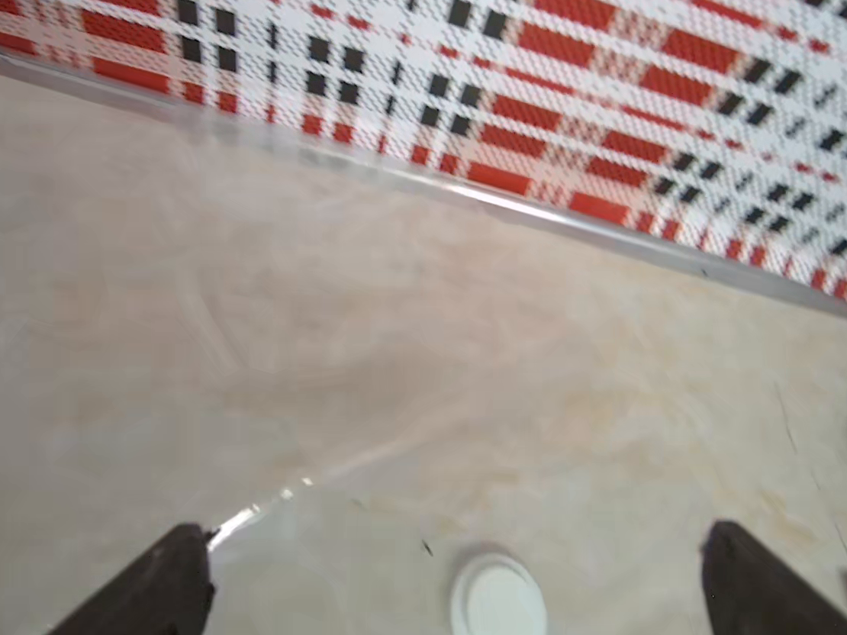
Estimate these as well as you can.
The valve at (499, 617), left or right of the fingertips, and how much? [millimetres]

right by 27

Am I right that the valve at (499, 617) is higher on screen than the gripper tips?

no

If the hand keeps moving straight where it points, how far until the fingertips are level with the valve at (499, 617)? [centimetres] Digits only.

10.8

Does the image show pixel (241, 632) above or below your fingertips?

below

